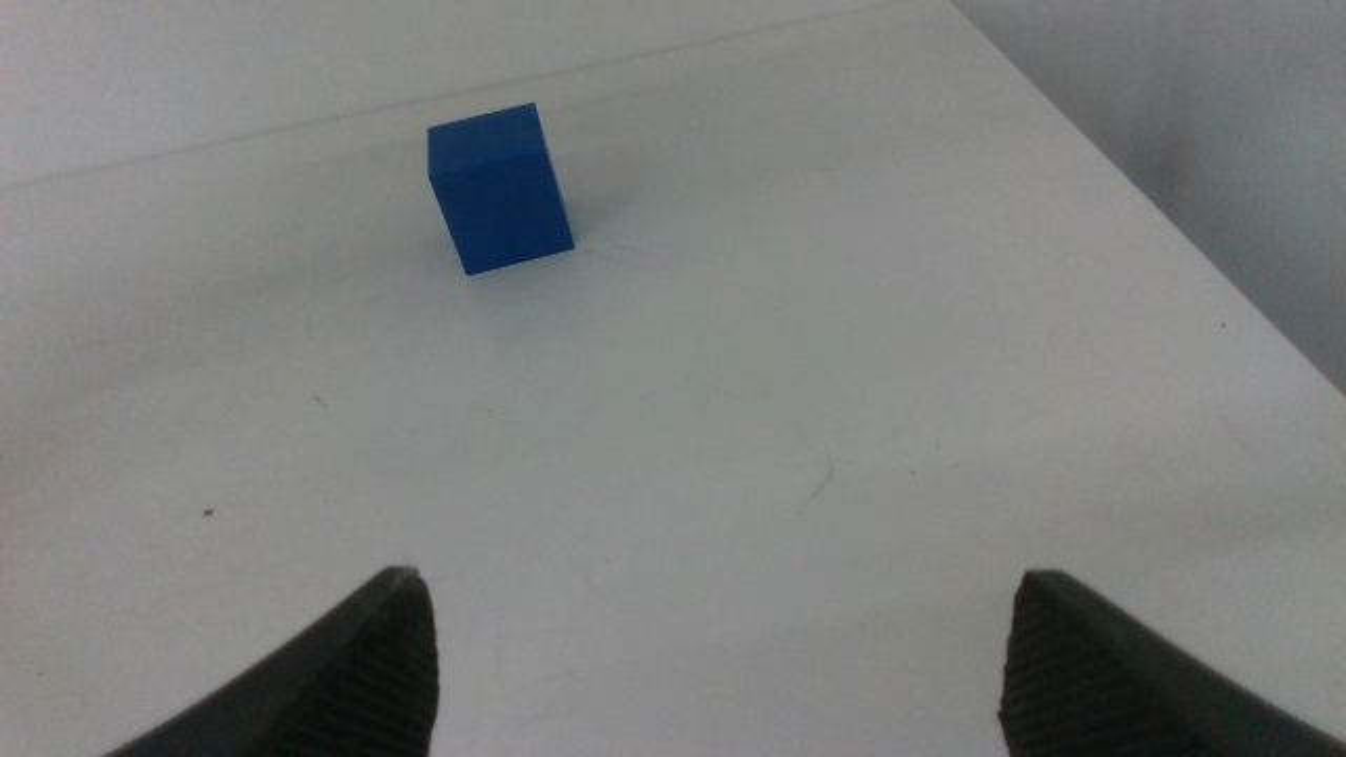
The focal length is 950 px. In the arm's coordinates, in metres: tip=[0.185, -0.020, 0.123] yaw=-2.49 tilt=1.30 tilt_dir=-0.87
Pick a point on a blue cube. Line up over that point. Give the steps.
Blue cube: pixel (493, 177)
Going straight down, the gripper lands: below the image
Error right in the image ≈ -0.096 m
Error up in the image ≈ 0.303 m
Image right, in the arm's axes = (cos(yaw), sin(yaw)) = (cos(-2.49), sin(-2.49)) = (-0.795, -0.606)
Image up, in the arm's axes = (-sin(yaw), cos(yaw)) = (0.606, -0.795)
Move = error right × image right + error up × image up = -0.096 × (-0.795, -0.606) + 0.303 × (0.606, -0.795) = (0.260, -0.183) m
Goal = tip + move = (0.185, -0.020) + (0.260, -0.183) = (0.445, -0.203) m
Distance to move = √(0.260² + (-0.183)²) = 0.318 m
Lined up already (within 0.02 m)? 0.318 ≥ 0.02, so no
